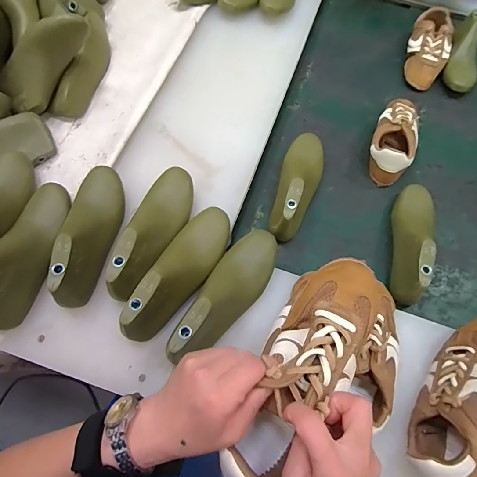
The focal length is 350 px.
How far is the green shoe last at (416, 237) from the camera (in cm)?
59.2
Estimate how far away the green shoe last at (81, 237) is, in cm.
52.1
